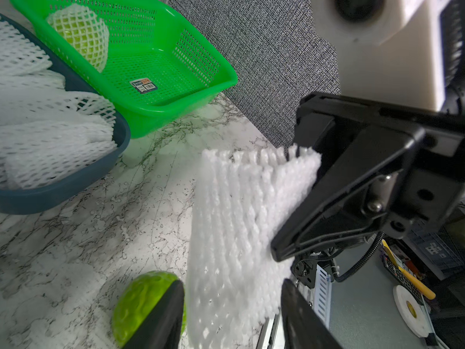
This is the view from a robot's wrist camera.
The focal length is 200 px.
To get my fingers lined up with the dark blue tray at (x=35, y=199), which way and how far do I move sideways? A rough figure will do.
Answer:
7 inches to the left.
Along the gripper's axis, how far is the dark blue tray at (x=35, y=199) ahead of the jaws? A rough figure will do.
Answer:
Approximately 4 inches.
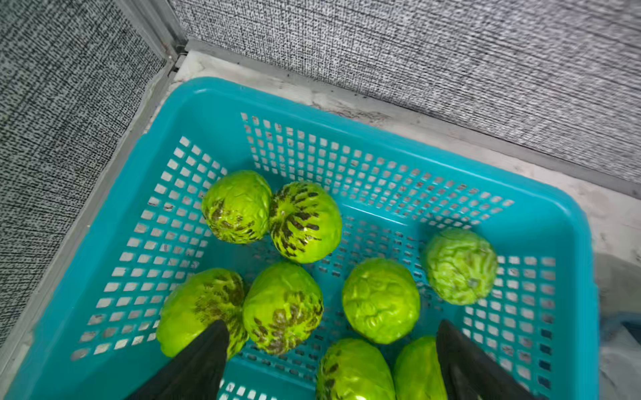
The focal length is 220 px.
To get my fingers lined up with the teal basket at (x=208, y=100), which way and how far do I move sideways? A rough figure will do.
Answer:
4 inches to the left.
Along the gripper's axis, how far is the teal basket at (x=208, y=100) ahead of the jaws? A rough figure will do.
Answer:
Approximately 6 inches.
